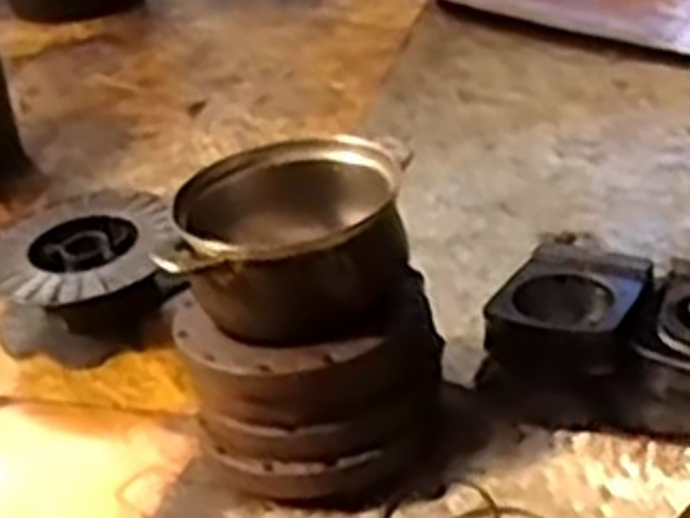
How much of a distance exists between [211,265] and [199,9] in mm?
1246

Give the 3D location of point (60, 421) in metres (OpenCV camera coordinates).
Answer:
(-0.315, 0.181, 1.549)

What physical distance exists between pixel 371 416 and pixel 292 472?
9.4 centimetres

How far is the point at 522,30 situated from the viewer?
2034 mm

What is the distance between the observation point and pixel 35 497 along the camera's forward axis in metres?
1.47

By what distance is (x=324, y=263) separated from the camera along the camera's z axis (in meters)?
1.22

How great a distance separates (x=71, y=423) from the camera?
154.5cm

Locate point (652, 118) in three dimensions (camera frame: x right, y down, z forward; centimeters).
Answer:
(43.6, -20.0, 185.6)

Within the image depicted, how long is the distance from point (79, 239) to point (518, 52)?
736 mm

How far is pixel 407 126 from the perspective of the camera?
1944 millimetres

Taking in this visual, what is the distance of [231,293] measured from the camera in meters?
1.27

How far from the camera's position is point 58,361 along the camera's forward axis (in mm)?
1629

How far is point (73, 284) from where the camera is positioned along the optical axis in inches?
62.55

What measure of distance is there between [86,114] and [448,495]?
110.4 centimetres

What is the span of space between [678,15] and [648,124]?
32.3cm

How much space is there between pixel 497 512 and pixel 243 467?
0.821ft

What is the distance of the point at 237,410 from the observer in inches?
51.05

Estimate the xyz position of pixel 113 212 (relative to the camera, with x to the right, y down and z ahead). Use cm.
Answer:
(-28.3, -5.8, 170.5)
